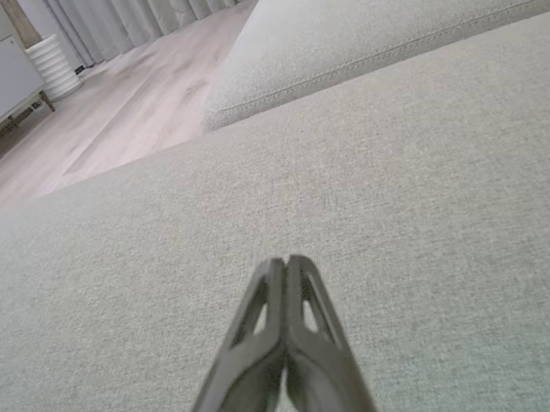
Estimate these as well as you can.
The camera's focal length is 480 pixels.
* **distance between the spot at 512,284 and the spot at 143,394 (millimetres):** 157
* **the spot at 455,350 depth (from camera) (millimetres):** 163
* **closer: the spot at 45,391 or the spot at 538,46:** spot at 45,391
